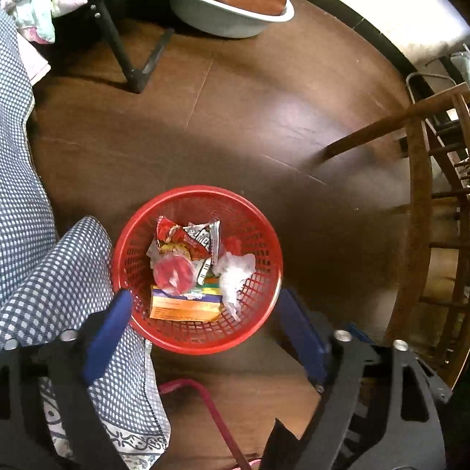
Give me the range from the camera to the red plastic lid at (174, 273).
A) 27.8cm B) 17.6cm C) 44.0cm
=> A) 27.8cm
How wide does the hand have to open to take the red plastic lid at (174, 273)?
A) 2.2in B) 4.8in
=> A) 2.2in
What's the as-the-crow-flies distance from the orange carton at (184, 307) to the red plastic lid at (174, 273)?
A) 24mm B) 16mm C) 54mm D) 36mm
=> C) 54mm
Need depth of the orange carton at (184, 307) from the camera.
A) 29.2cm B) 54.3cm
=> A) 29.2cm
